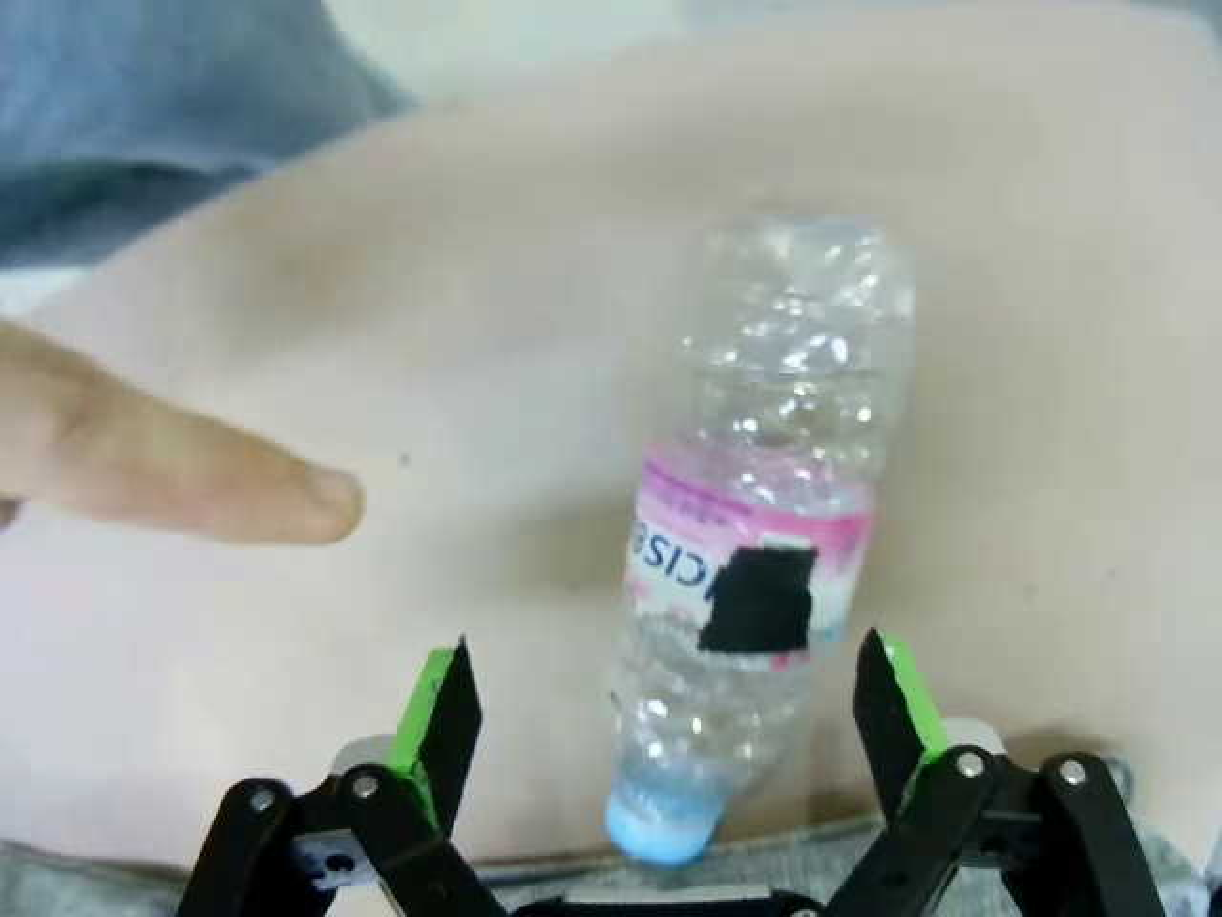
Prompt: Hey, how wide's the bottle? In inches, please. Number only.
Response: 2.0

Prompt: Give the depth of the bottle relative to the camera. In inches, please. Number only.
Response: 5.4

